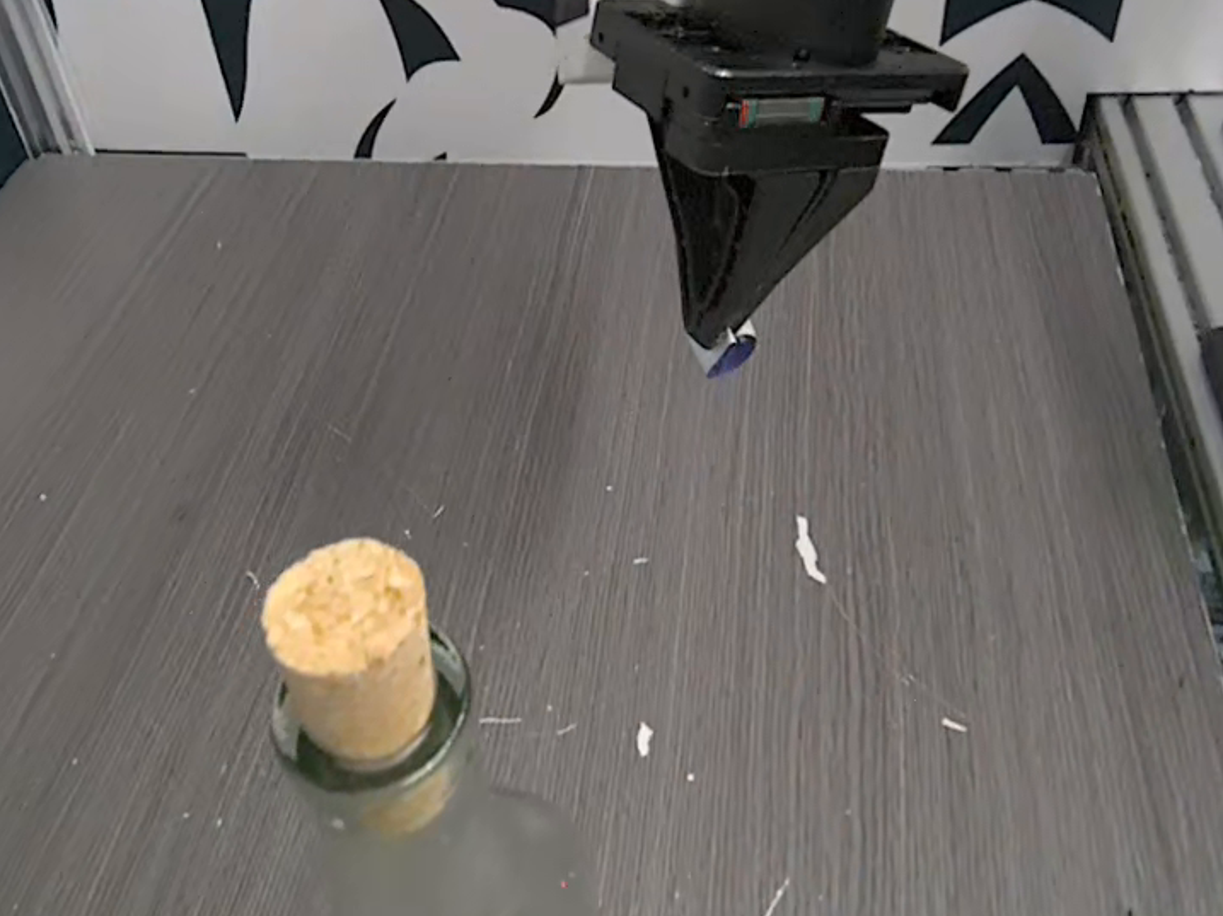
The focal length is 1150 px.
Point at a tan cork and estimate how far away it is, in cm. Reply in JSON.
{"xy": [350, 638], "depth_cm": 14.8}
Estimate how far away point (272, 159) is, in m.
0.83
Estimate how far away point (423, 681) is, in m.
0.15
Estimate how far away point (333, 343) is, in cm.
64.7
